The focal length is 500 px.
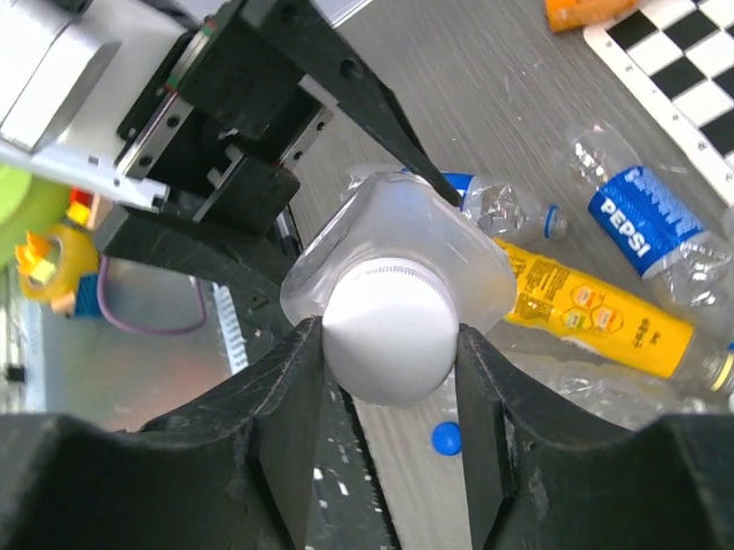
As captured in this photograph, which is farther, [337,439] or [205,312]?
[205,312]

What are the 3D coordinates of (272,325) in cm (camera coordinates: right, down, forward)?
(-10.9, 6.0, 58.8)

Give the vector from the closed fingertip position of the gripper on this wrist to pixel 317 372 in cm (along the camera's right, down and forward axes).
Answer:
(-1.9, 0.5, -3.4)

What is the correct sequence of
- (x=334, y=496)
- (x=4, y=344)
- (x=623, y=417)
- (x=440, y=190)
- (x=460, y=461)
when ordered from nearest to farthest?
1. (x=440, y=190)
2. (x=623, y=417)
3. (x=460, y=461)
4. (x=334, y=496)
5. (x=4, y=344)

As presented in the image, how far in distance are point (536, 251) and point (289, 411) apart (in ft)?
1.35

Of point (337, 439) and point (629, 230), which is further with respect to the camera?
point (337, 439)

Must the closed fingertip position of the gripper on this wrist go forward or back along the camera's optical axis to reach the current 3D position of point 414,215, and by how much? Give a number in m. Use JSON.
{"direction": "forward", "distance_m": 0.028}

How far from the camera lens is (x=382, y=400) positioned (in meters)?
0.14

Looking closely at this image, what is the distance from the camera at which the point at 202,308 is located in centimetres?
65.2

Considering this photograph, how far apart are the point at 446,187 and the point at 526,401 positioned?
160 millimetres

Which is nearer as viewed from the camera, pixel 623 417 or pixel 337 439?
pixel 623 417

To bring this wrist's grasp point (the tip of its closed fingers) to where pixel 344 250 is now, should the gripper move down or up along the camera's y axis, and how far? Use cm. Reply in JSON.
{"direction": "up", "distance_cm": 2.6}

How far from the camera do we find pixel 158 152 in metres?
0.21

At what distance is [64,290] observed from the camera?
752 mm

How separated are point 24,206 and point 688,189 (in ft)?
2.91

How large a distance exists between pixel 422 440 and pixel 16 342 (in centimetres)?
71.5

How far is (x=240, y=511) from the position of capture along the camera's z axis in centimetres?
6.7

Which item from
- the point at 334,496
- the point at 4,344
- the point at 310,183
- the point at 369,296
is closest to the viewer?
the point at 369,296

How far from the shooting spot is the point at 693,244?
35.4 centimetres

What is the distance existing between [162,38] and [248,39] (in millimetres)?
31

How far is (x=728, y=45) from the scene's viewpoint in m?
0.43

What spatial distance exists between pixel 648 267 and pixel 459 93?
0.969 feet

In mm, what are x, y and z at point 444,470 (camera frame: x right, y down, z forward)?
(72, 180, 451)

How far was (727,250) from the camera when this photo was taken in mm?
347

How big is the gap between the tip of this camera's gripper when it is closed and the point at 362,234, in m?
0.04

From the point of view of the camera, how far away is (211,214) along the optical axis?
247 millimetres

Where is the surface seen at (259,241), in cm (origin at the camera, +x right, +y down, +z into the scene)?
(-5.8, -1.9, 27.7)
